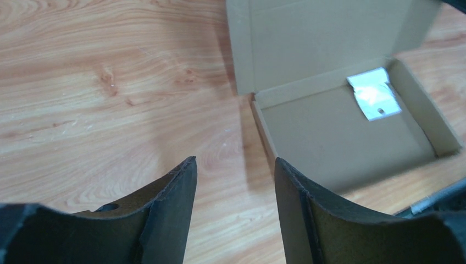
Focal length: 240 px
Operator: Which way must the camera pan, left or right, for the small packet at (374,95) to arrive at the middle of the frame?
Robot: Right.
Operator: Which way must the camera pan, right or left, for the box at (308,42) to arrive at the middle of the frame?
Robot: Right.
